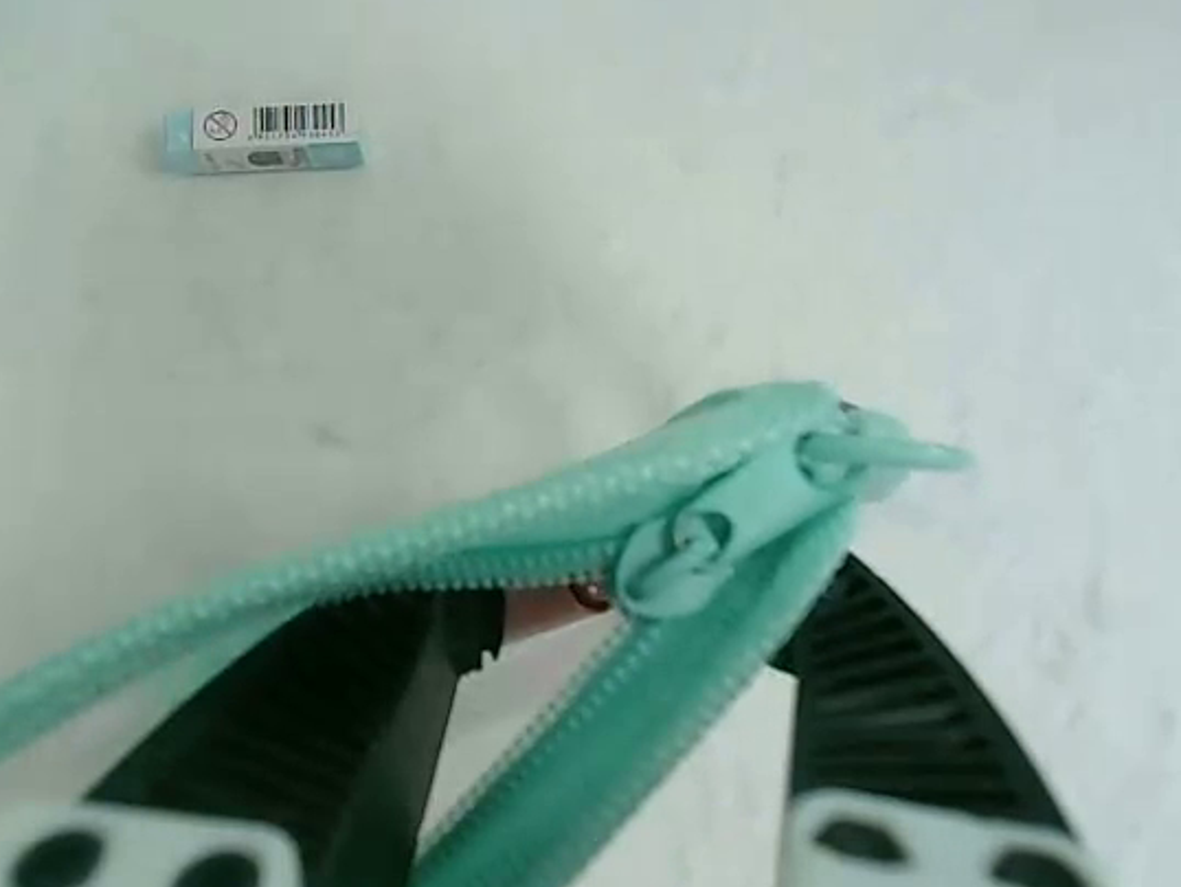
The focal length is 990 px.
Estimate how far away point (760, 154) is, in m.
0.298
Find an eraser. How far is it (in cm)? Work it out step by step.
Pixel: (260, 141)
Opposite edges: (162, 142), (355, 134)
Apparent span = sqrt((355 - 162)^2 + (142 - 134)^2) = 193 px
Actual span: about 5.5 cm
Depth = focal length * actual span / apparent span = 990 * 5.5 / 193 = 28.2 cm
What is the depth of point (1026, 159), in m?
0.301
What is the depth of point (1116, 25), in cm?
30.6
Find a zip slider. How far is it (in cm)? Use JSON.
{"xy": [670, 549], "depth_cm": 10.3}
